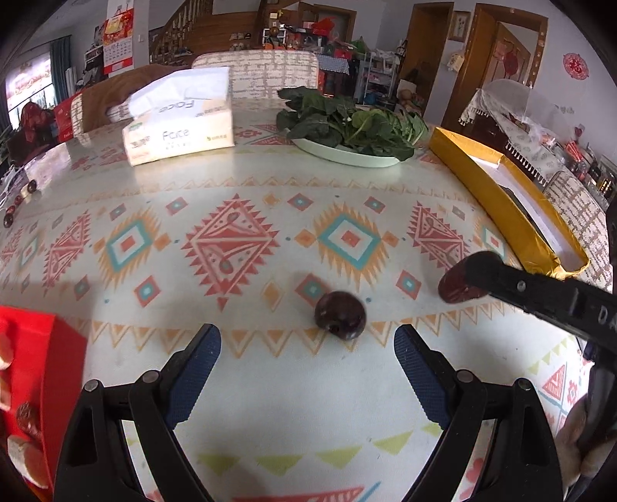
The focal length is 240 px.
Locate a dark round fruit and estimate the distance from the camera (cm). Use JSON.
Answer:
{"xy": [339, 315], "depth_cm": 11.7}

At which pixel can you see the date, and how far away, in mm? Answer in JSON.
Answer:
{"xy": [455, 284], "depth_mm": 130}

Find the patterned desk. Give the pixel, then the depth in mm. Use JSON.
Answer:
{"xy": [269, 386], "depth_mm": 110}

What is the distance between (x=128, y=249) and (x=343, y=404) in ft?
0.616

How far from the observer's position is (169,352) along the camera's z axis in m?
0.111

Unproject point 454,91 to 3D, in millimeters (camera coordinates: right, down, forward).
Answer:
(1584, -1820, 1695)

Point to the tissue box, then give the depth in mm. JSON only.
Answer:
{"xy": [179, 133], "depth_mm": 215}

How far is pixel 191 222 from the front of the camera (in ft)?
0.575

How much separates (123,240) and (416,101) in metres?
3.515

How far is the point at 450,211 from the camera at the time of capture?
0.760ft

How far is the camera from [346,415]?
10.3 centimetres

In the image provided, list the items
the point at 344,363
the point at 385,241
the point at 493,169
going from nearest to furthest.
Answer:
the point at 344,363 → the point at 385,241 → the point at 493,169

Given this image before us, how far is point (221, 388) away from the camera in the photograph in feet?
0.344

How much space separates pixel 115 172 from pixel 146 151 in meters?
0.062

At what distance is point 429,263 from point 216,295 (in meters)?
0.162

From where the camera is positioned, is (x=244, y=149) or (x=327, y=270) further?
(x=244, y=149)

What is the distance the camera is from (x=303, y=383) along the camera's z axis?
0.370ft

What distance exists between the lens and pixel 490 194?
0.232m

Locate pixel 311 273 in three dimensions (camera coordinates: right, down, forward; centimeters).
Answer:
(0.3, 0.9, 15.8)

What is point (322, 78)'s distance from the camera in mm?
1578

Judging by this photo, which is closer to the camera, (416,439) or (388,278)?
(416,439)

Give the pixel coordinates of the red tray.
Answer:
(42, 348)
